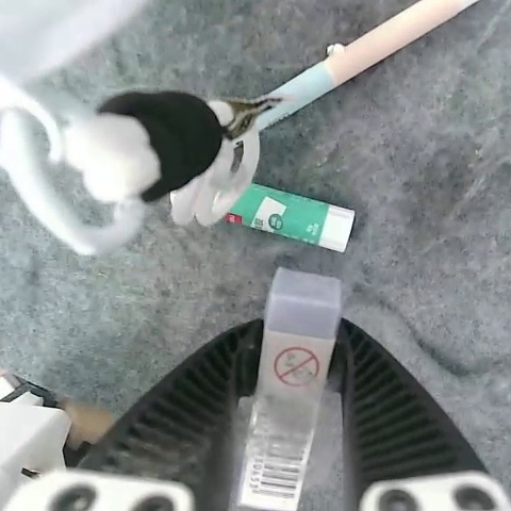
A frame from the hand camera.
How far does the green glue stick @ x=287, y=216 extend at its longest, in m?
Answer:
About 0.052 m, I think.
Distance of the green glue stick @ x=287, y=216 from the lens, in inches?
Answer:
That's 8.4 in.
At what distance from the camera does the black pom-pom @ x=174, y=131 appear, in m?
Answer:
About 0.118 m from the camera.
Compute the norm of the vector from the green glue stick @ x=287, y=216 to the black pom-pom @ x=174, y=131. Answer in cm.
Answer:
~9.9 cm
